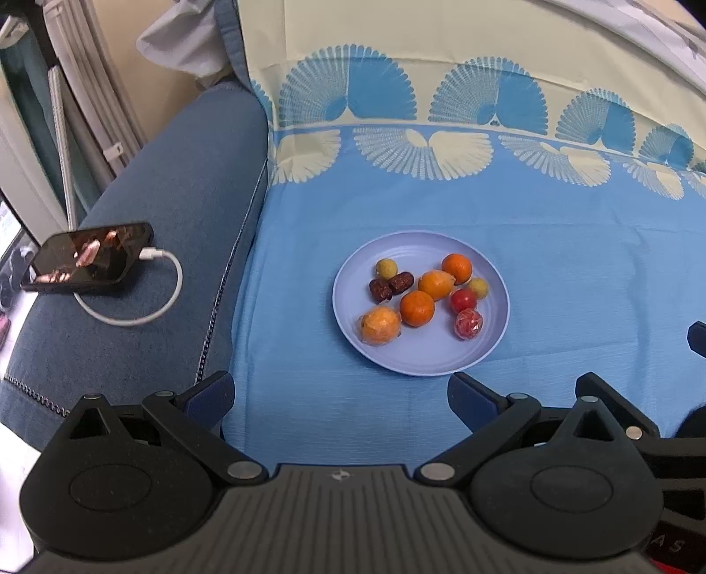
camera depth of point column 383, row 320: 32.3 cm
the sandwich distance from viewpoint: no sandwich in this image
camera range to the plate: 32.6 cm
